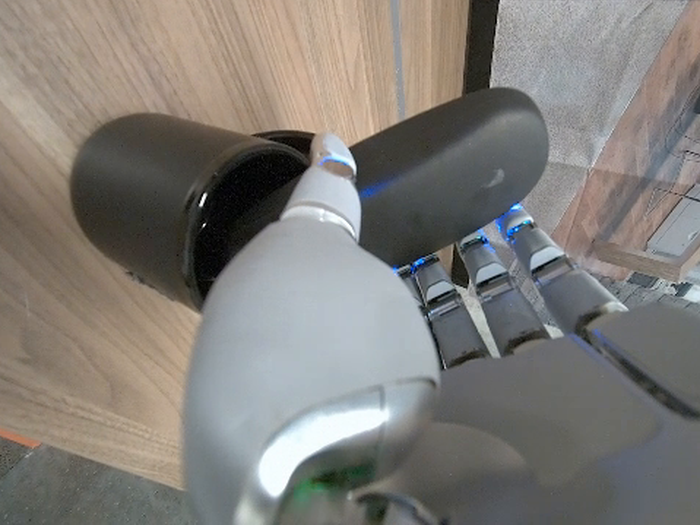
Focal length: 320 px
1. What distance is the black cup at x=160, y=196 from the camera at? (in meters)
0.152 m
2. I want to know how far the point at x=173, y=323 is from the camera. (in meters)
0.267 m
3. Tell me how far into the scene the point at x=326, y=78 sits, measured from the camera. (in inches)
12.8 in
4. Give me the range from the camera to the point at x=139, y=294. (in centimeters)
24.1 cm
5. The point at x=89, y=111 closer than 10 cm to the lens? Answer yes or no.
No
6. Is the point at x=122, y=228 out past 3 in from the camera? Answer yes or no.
Yes
